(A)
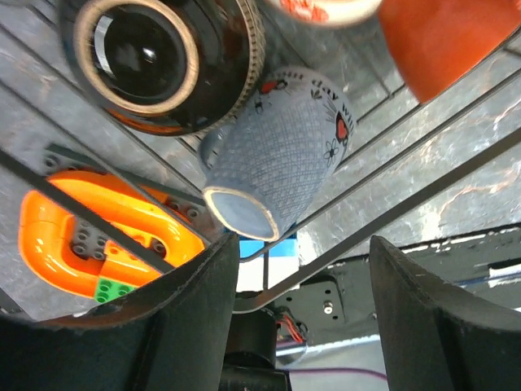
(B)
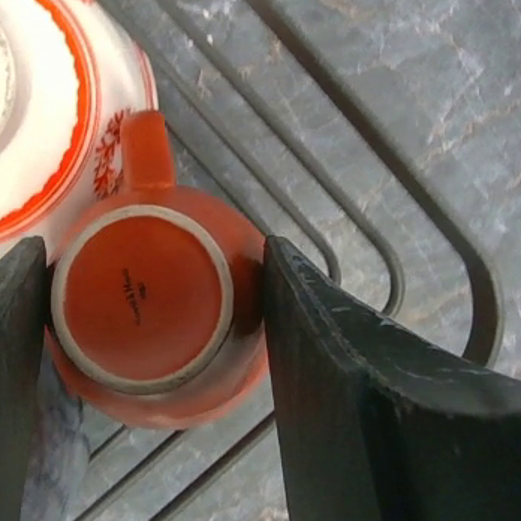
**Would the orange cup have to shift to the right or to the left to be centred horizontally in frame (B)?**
right

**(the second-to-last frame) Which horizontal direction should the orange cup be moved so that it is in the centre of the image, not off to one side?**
left

